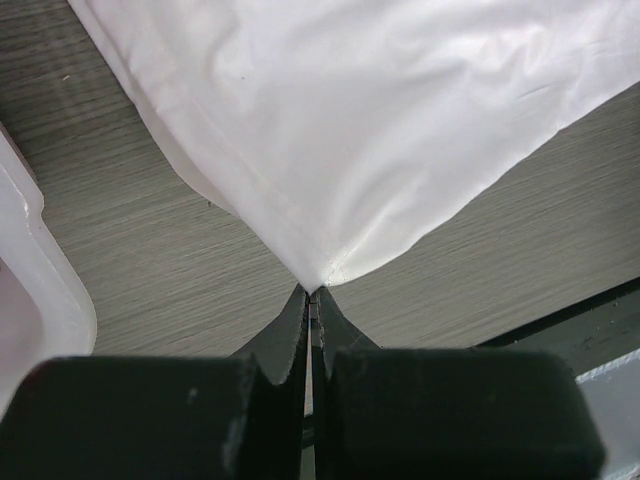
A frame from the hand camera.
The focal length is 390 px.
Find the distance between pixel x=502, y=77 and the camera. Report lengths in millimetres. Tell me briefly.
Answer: Looking through the camera, pixel x=502, y=77 is about 231 mm away.
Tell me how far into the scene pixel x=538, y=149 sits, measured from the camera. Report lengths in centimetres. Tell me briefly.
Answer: Pixel x=538, y=149 lies at roughly 27 cm from the camera.
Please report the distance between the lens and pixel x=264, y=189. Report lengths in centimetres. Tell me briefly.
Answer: Pixel x=264, y=189 appears at a camera distance of 22 cm.
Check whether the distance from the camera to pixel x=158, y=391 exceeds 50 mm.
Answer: No.
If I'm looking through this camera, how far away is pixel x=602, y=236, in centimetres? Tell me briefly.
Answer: In camera coordinates, pixel x=602, y=236 has a depth of 35 cm.
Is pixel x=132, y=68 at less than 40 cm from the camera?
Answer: Yes.
